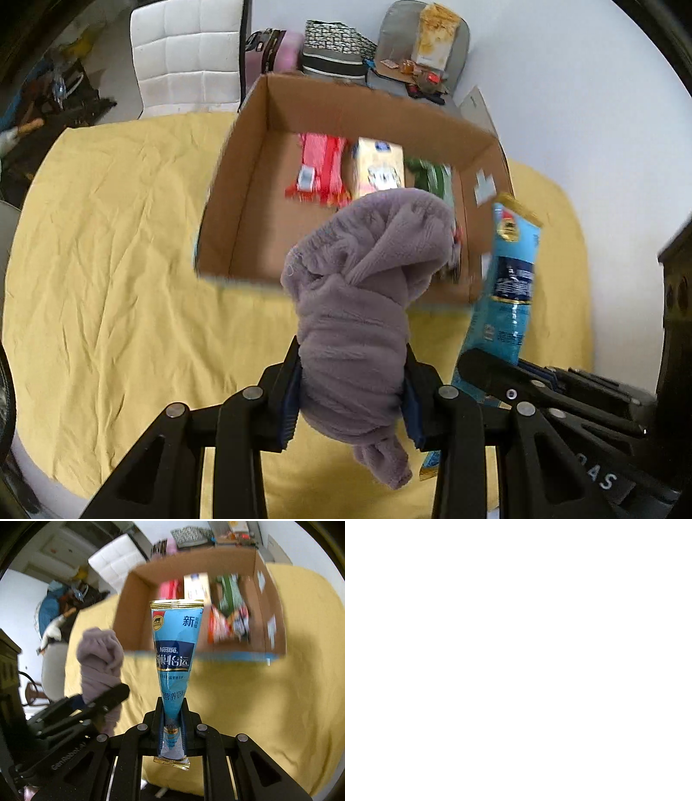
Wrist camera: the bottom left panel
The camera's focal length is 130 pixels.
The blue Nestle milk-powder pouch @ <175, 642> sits 2.8 in from the camera.
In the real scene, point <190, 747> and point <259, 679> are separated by 9.5 in, point to point.
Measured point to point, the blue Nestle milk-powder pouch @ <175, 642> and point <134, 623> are 10.5 in apart.
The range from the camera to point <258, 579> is 8.9 in.
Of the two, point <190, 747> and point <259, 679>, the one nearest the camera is point <190, 747>.
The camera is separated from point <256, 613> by 9.5 in.
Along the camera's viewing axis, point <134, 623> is 11.9 in out.
